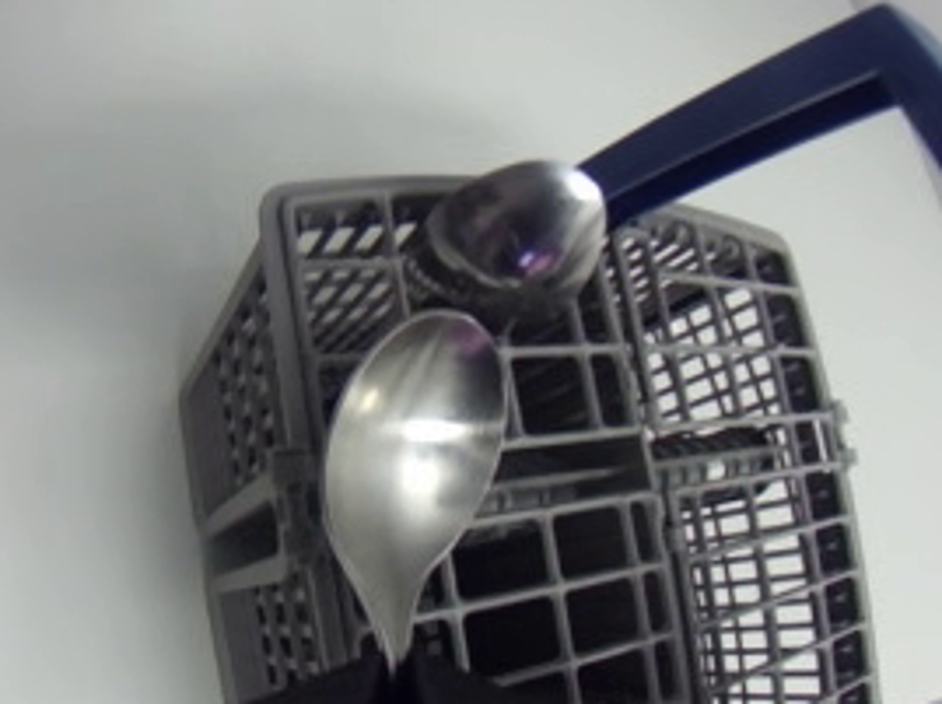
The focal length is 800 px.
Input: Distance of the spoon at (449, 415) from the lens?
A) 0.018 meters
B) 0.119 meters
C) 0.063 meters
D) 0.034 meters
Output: B) 0.119 meters
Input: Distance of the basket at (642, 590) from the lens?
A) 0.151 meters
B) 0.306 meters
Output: A) 0.151 meters
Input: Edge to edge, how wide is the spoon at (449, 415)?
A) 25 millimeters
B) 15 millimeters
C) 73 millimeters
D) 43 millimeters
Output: A) 25 millimeters
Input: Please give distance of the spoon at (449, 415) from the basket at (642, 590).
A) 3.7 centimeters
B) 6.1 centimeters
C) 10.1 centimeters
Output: B) 6.1 centimeters
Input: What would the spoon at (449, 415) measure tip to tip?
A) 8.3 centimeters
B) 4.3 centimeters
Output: B) 4.3 centimeters
